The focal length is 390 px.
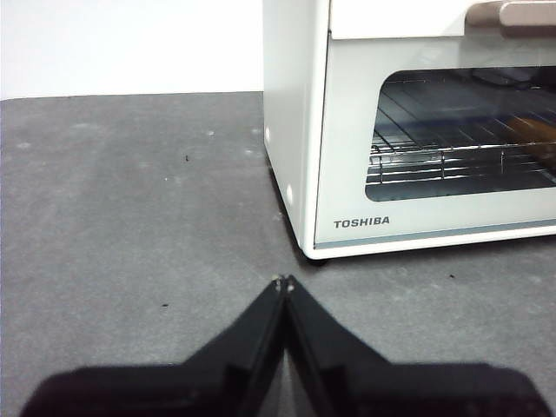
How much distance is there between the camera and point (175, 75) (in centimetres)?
67.7

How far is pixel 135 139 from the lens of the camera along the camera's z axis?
0.522 meters

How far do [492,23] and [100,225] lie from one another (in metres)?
0.332

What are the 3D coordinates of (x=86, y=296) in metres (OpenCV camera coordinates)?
(-0.142, 0.063, 0.285)

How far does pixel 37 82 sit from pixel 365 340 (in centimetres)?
67.2

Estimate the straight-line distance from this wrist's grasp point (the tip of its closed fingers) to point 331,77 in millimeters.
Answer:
138

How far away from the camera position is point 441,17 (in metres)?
0.205

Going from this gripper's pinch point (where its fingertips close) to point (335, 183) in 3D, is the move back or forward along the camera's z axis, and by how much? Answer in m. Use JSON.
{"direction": "forward", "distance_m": 0.130}

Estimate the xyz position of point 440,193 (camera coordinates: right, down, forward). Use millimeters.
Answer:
(109, -11, 278)

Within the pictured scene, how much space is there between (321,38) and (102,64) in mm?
570

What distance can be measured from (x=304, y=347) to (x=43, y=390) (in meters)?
0.049

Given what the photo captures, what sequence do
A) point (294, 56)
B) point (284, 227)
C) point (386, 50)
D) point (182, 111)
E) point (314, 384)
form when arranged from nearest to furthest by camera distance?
point (314, 384) < point (386, 50) < point (294, 56) < point (284, 227) < point (182, 111)

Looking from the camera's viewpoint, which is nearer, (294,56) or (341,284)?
(294,56)

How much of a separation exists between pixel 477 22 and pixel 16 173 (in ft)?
1.525

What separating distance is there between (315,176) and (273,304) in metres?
0.152

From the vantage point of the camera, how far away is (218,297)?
0.286m

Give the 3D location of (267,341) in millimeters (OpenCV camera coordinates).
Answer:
(-4, 29, 87)

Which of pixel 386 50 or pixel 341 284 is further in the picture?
pixel 341 284

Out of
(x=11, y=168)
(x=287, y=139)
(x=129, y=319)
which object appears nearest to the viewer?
(x=129, y=319)

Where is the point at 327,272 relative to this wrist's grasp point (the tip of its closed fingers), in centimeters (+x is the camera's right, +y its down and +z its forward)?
(3.2, 2.0, 18.8)

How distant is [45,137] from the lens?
0.523 metres

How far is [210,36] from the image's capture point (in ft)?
2.139

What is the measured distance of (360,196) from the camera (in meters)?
0.263

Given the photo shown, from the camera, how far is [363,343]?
3.33 inches

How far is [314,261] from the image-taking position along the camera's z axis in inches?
12.62

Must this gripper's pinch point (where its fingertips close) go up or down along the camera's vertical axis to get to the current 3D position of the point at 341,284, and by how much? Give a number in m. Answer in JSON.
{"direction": "down", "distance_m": 0.028}

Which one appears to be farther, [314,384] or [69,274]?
[69,274]
